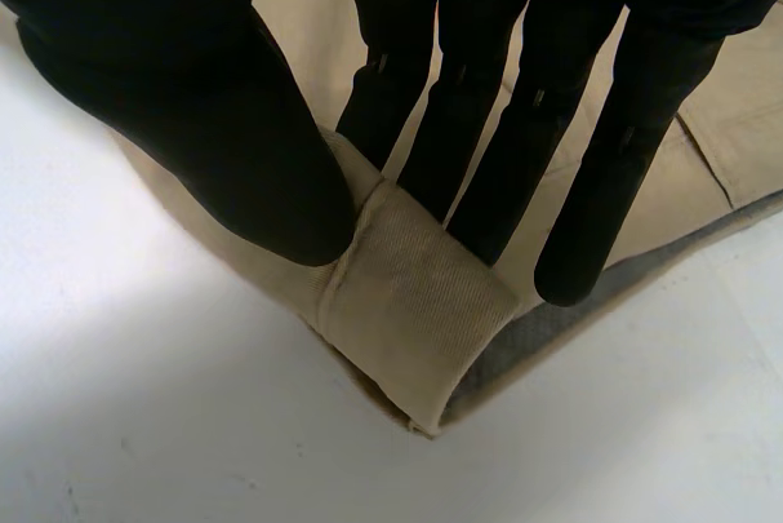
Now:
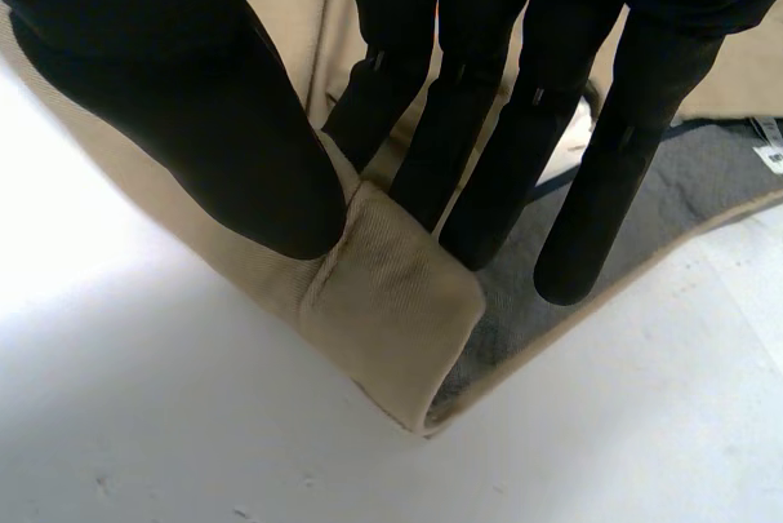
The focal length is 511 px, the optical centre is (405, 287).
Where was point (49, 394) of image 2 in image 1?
[88, 381]
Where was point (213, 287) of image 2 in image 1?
[231, 290]
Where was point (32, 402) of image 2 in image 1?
[74, 387]
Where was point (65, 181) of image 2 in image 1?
[105, 192]
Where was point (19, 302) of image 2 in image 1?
[66, 300]
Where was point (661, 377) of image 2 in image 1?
[657, 387]
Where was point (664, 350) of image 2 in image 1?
[663, 360]
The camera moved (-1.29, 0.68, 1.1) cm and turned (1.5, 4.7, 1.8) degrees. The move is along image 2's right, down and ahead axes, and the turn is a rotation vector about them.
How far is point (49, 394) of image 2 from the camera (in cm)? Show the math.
Match in image 1: (88, 381)
Lens distortion: small
With the camera's turn undone = (88, 381) rotated by (-1.5, -4.7, -1.8) degrees = (28, 412)
Parallax in x = 28 - 49 = -21 px
Pixels from centre = 28 - 405 = -377 px
Depth = (focal length * move right - pixels from centre * move ahead) / parallax = (511 * (-1.29) - (-377) * 1.1) / (-21) = (-659.19 - (-414.7)) / (-21) = -244.49 / (-21) = 11.6 cm
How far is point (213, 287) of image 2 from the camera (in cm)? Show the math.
Match in image 1: (231, 290)
Lens distortion: small
With the camera's turn undone = (231, 290) rotated by (-1.5, -4.7, -1.8) degrees = (183, 310)
Parallax in x = 183 - 213 = -30 px
Pixels from centre = 183 - 405 = -222 px
Depth = (focal length * move right - pixels from centre * move ahead) / parallax = (511 * (-1.29) - (-222) * 1.1) / (-30) = (-659.19 - (-244.2)) / (-30) = -414.99 / (-30) = 13.8 cm
